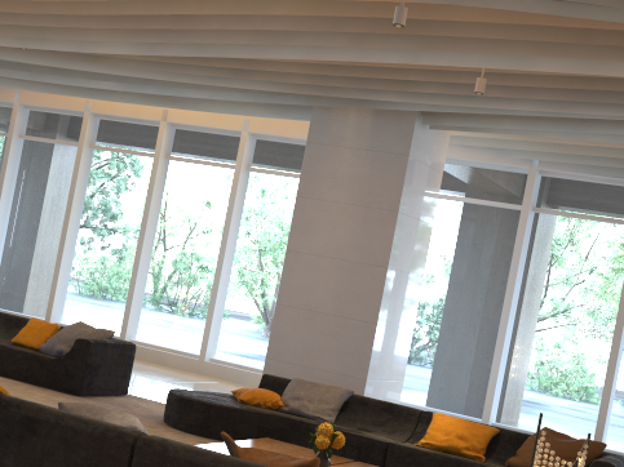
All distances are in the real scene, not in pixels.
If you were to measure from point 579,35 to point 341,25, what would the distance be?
80.0 inches

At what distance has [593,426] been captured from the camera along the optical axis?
554 inches

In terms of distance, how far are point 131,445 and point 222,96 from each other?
26.7 feet

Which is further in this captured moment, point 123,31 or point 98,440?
point 123,31

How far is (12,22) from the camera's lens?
12.1 metres

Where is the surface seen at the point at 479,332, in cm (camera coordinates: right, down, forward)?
(215, 127, 1477)

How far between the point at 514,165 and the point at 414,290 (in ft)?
7.85

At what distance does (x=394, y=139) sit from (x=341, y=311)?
198 cm

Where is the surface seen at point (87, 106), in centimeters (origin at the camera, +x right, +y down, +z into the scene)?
(-342, -193, 1736)

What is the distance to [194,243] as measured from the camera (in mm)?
16599

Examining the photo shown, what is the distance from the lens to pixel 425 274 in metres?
15.2

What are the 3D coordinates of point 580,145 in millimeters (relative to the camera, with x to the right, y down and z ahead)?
(3202, -1052, 13894)

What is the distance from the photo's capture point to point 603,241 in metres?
14.3

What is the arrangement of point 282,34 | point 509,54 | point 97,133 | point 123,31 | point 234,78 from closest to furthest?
point 509,54, point 282,34, point 123,31, point 234,78, point 97,133

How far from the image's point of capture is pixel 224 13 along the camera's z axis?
10184 millimetres

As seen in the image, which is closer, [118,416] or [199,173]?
[118,416]

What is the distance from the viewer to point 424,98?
11401 mm

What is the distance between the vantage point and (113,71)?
43.2 ft

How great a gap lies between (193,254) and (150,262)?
728mm

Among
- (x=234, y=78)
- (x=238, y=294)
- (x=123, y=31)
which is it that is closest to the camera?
(x=123, y=31)

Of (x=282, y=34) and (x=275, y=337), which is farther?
(x=275, y=337)

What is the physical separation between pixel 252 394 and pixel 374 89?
11.0ft

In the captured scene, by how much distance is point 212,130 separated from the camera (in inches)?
654
